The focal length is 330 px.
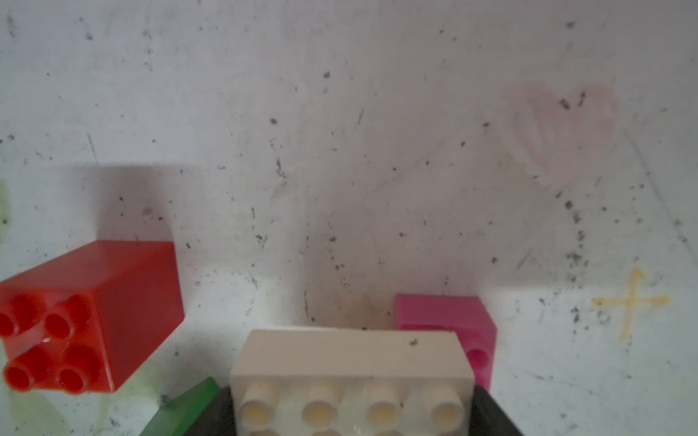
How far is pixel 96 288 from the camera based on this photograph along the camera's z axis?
0.097 meters

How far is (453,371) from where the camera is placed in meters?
0.086

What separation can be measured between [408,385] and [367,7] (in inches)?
4.01

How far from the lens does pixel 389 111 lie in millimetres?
110

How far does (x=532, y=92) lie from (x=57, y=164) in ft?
0.554

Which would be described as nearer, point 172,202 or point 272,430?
point 272,430

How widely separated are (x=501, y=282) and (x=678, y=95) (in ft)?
0.251

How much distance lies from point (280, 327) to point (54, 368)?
70 millimetres

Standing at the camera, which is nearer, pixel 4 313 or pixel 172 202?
pixel 4 313

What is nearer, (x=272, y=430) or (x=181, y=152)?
(x=272, y=430)

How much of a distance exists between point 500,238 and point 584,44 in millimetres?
62

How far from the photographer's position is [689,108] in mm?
102

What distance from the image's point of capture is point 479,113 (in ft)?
0.352

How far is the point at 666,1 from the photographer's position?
0.095 meters

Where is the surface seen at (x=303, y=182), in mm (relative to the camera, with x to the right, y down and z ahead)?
(-16, -12, 119)

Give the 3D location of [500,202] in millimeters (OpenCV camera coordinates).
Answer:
(52, -5, 114)

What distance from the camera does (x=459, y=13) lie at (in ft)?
0.329

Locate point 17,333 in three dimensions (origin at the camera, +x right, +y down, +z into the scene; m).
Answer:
(-0.093, 0.030, 0.095)

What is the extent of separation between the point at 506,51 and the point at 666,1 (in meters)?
0.045

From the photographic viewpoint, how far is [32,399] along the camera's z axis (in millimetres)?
156

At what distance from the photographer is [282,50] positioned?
4.23 inches
